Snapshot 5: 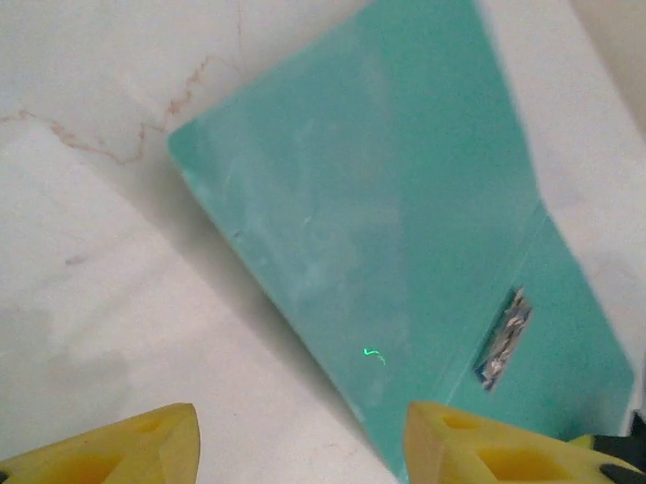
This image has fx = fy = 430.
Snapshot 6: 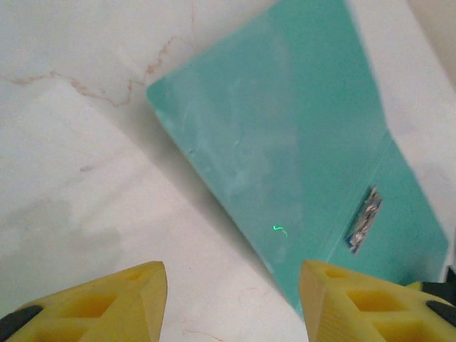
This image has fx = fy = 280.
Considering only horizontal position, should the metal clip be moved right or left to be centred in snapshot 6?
left
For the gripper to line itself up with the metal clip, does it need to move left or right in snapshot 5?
right
